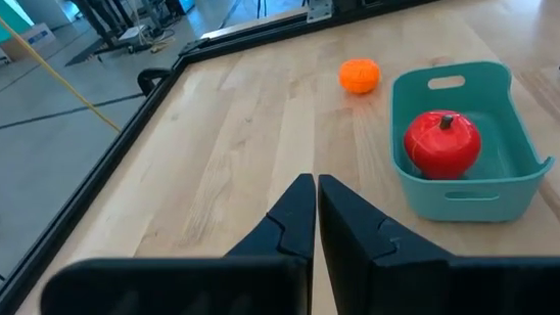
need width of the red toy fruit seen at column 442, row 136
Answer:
Just about 5.5 cm.
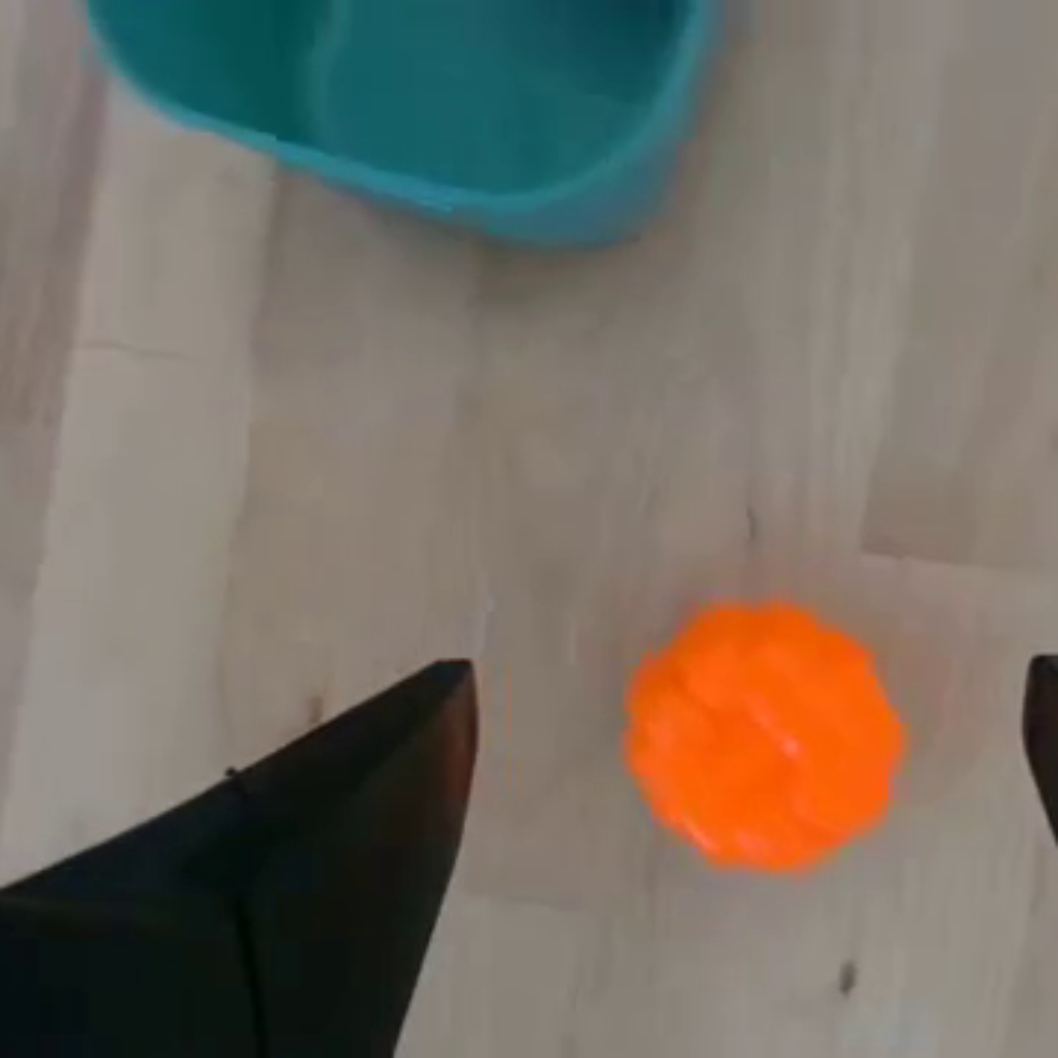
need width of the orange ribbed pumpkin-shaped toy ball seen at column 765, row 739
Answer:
Just about 5.3 cm.
